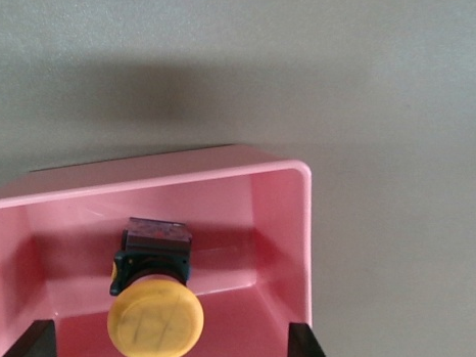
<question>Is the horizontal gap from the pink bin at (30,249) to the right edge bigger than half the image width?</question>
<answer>yes</answer>
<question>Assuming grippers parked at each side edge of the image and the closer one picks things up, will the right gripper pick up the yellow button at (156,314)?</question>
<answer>no</answer>
